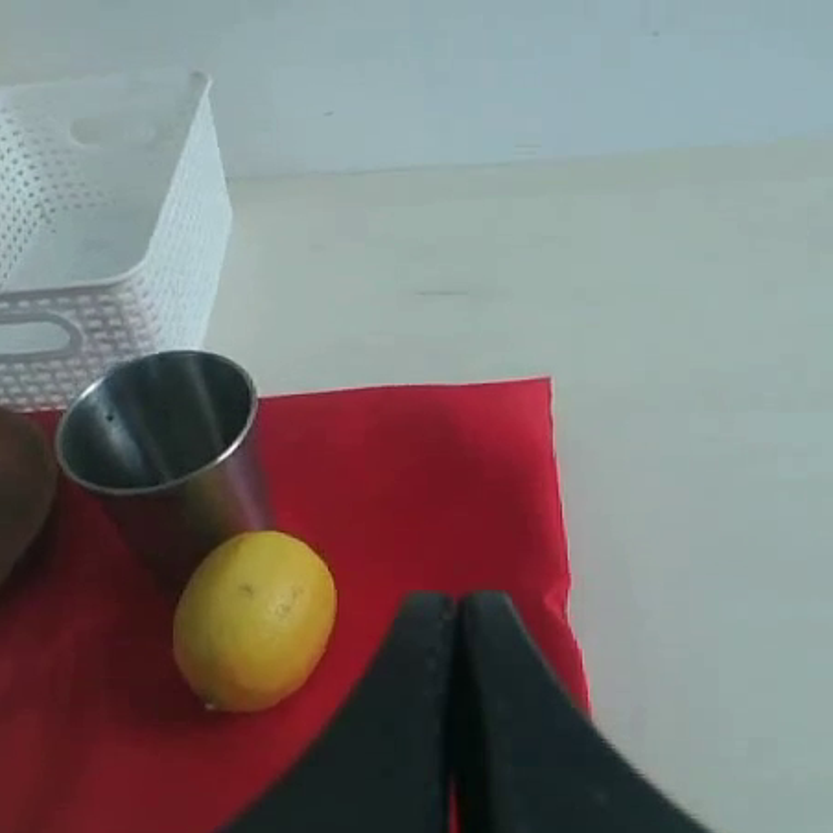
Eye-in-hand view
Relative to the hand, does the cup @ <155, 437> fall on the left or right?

left

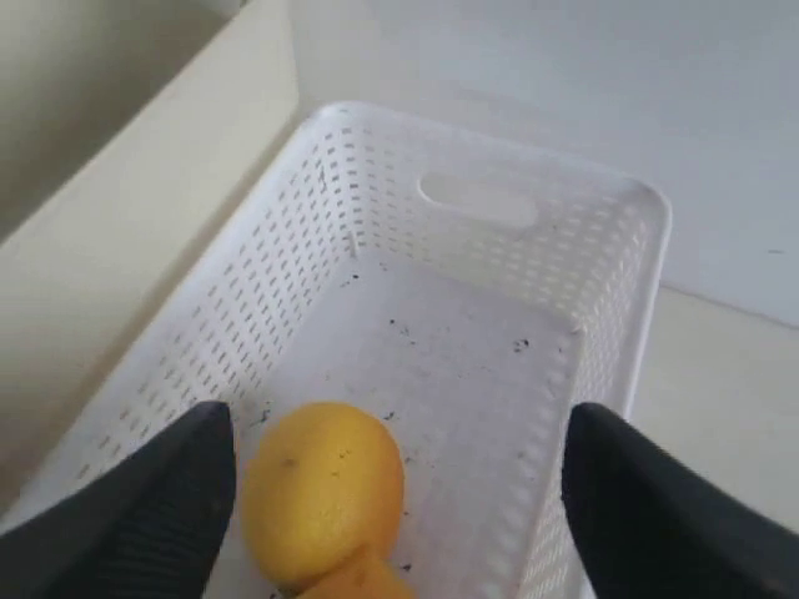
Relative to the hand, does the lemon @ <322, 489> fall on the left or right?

left

